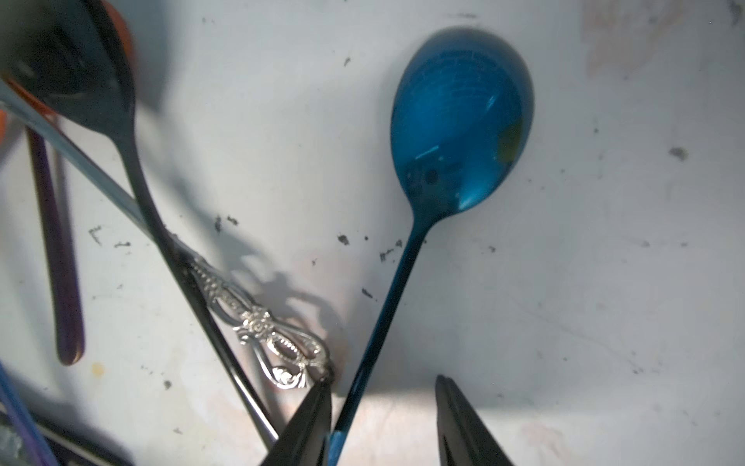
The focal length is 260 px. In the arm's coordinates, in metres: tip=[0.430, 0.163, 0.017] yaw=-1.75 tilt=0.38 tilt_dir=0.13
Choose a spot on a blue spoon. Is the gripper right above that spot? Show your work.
Blue spoon: pixel (459, 121)
Going straight down, the gripper lands at: (375, 378)
Offset right in the picture ≈ 0.024 m
Offset up in the picture ≈ 0.082 m
Picture right, in the arm's axes = (cos(yaw), sin(yaw)) = (cos(-1.75), sin(-1.75)) = (-0.178, -0.984)
Picture up, in the arm's axes = (-sin(yaw), cos(yaw)) = (0.984, -0.178)
Move = offset right × picture right + offset up × picture up = 0.024 × (-0.178, -0.984) + 0.082 × (0.984, -0.178) = (0.076, -0.038) m
Target = tip + move = (0.430, 0.163) + (0.076, -0.038) = (0.506, 0.125) m
Length of the move = √(0.076² + (-0.038)²) = 0.085 m
Lined up (within 0.02 m)? 0.085 ≥ 0.02, so no
